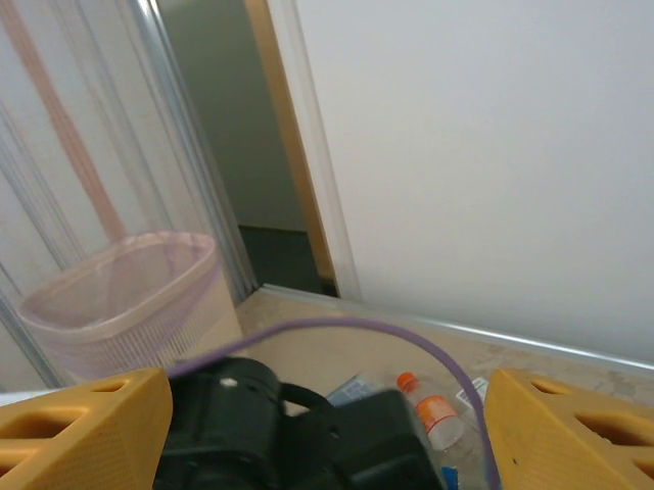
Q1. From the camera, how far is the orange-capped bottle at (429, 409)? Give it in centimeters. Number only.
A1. 54.4

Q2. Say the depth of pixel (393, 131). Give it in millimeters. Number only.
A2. 725

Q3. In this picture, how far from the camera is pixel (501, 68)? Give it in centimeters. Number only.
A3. 57.8

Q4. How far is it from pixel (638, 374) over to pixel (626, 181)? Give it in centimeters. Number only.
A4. 28.3

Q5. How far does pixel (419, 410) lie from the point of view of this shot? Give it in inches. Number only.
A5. 21.8

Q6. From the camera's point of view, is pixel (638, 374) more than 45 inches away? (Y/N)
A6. N.

